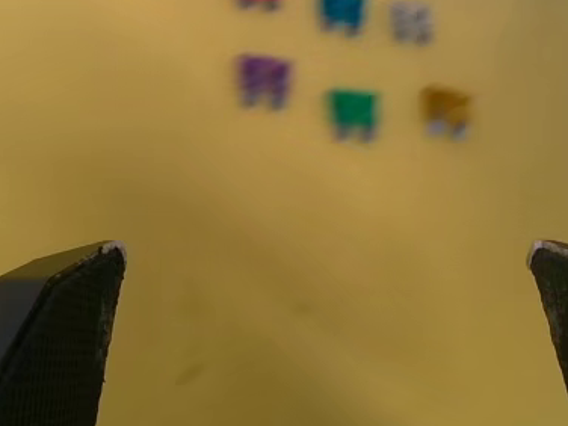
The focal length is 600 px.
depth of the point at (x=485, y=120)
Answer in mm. 227 millimeters
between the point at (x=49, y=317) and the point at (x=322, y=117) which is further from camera the point at (x=322, y=117)
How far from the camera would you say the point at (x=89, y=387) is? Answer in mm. 86 millimeters
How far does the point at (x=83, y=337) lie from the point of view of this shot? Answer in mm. 83 millimeters
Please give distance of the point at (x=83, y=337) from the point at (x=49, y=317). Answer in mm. 13 millimeters
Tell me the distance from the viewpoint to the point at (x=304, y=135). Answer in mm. 201 millimeters
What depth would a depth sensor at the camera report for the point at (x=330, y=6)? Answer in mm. 225 millimeters
